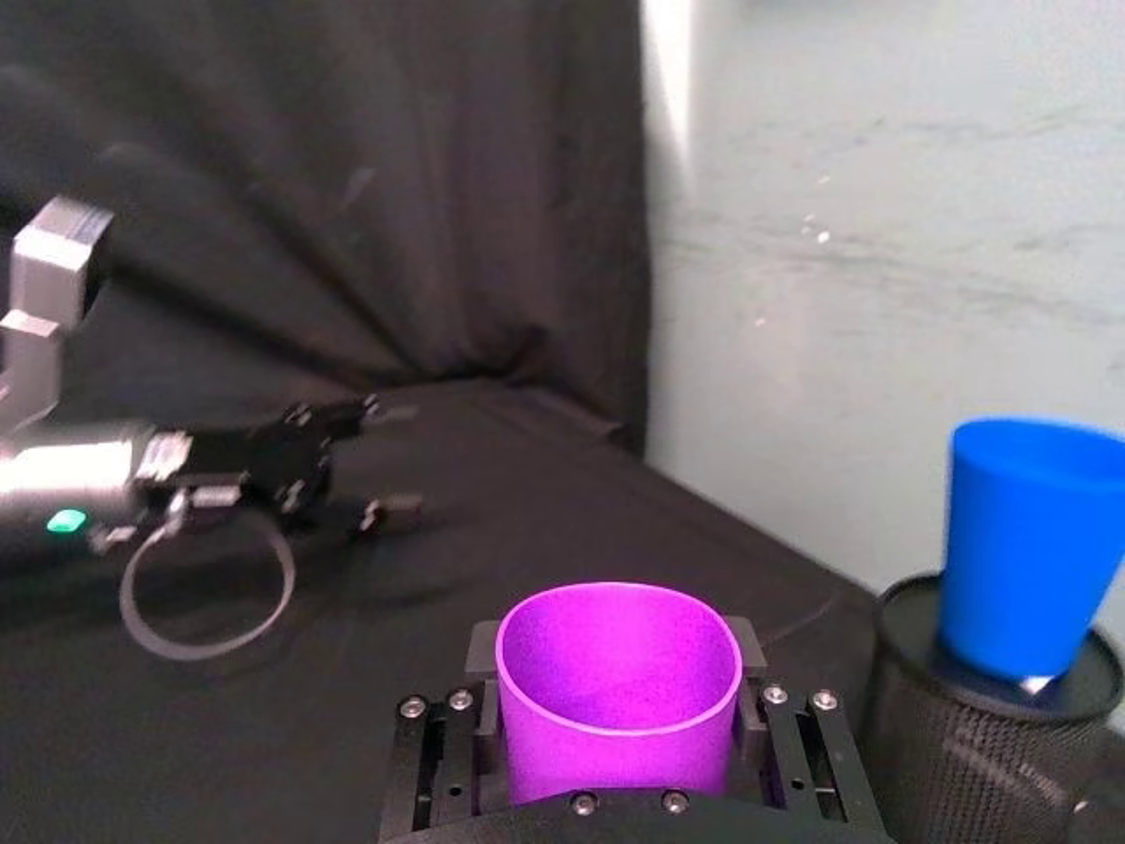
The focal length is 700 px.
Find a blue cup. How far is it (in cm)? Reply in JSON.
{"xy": [1037, 487], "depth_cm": 21.7}
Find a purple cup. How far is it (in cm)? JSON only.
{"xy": [619, 672], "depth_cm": 16.7}
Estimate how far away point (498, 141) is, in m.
0.750
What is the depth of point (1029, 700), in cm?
23.7
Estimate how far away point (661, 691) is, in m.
0.164
